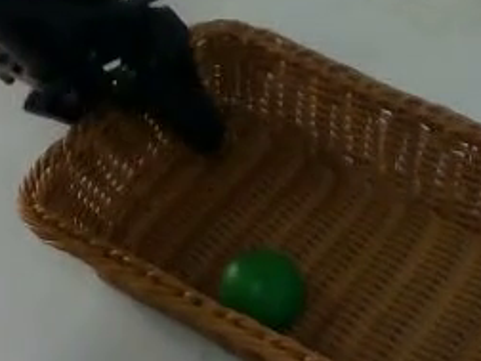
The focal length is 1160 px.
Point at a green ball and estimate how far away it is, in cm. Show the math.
Location: (260, 283)
Endpoints: (227, 267), (303, 303)
Apparent size = sqrt((303 - 227)^2 + (303 - 267)^2) = 84 px
True size ≈ 4.4 cm
Depth = focal length * true size / apparent size = 1160 * 4.4 / 84 = 60.8 cm
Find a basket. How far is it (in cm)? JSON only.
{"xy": [457, 247], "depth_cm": 65.4}
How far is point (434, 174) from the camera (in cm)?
66.0
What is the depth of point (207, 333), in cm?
62.8
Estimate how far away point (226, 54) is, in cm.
70.4
